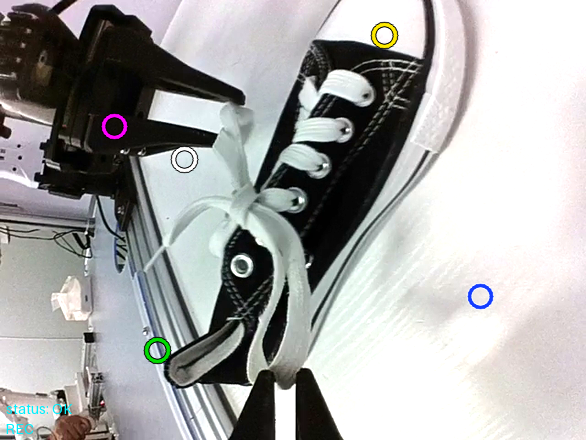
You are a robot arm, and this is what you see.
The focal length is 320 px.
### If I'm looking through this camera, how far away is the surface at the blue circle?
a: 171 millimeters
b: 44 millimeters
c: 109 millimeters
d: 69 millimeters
c

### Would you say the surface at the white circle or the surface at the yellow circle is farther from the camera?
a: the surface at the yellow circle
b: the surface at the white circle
b

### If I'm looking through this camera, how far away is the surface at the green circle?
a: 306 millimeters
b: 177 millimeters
a

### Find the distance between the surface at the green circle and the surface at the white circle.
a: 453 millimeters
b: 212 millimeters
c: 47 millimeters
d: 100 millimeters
b

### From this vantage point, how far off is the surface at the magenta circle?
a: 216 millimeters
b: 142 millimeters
b

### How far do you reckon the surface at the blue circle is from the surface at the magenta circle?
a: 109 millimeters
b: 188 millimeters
b

